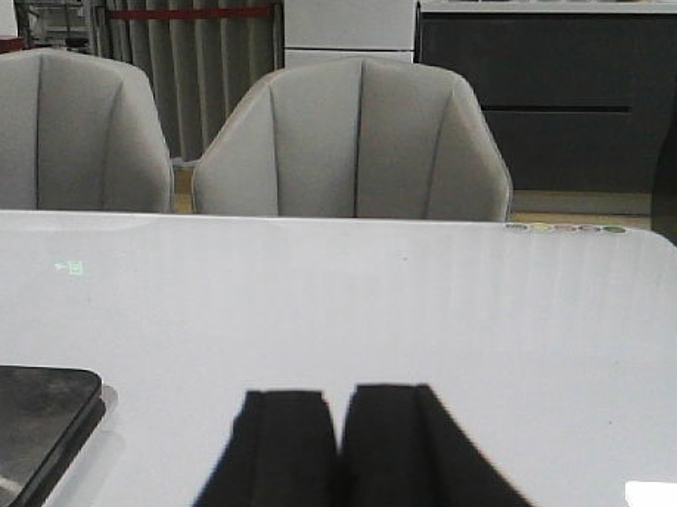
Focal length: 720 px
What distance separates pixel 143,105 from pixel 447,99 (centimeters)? ~47.9 cm
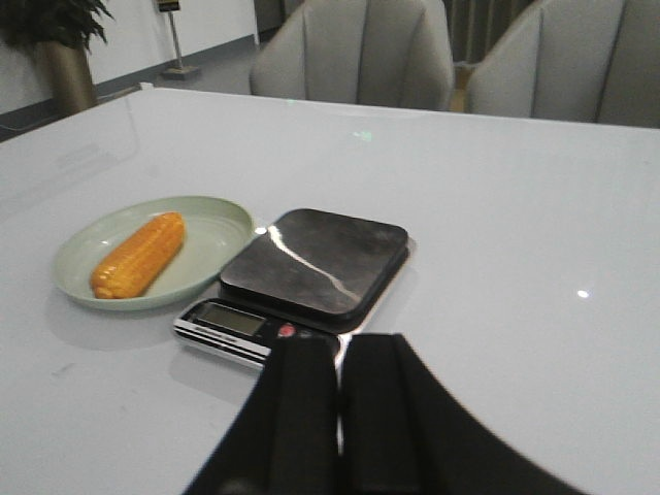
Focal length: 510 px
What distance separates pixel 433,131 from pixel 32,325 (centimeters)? ~60.5 cm
